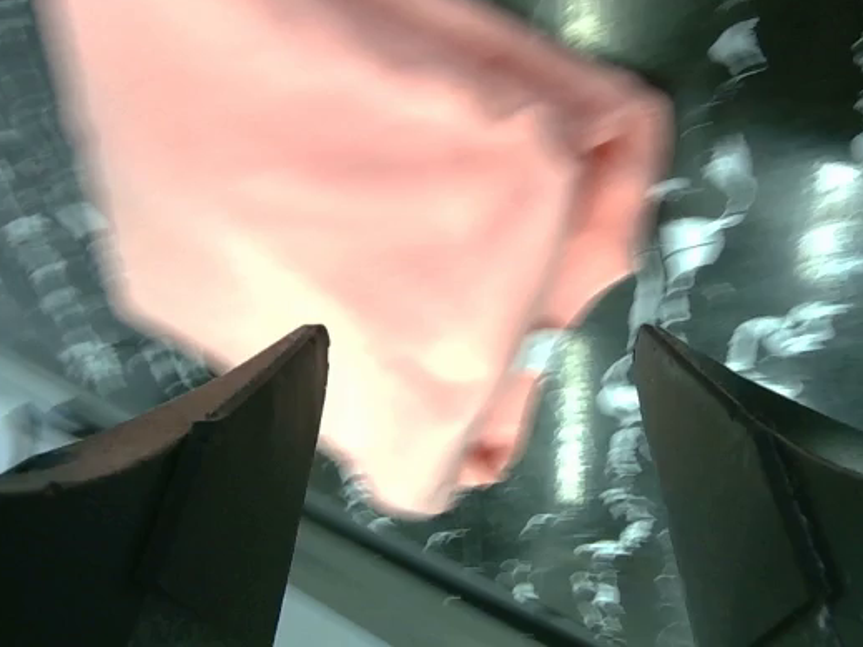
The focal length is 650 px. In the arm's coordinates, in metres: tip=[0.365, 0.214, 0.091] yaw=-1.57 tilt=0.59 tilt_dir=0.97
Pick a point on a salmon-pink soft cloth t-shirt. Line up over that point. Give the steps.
Salmon-pink soft cloth t-shirt: at (323, 138)
Where the gripper would land: (580, 226)
Gap right in the picture ≈ -0.083 m
Gap up in the picture ≈ 0.018 m
Picture right, in the arm's axes = (cos(yaw), sin(yaw)) = (cos(-1.57), sin(-1.57)) = (0.001, -1.000)
Picture up, in the arm's axes = (-sin(yaw), cos(yaw)) = (1.000, 0.001)
Move = gap right * picture right + gap up * picture up = -0.083 * (0.001, -1.000) + 0.018 * (1.000, 0.001) = (0.018, 0.083) m
Goal = tip + move = (0.365, 0.214) + (0.018, 0.083) = (0.383, 0.297) m
Length of the move = sqrt(0.018^2 + 0.083^2) = 0.085 m
Lined up before the move (within 0.02 m)? 0.085 >= 0.02, so no
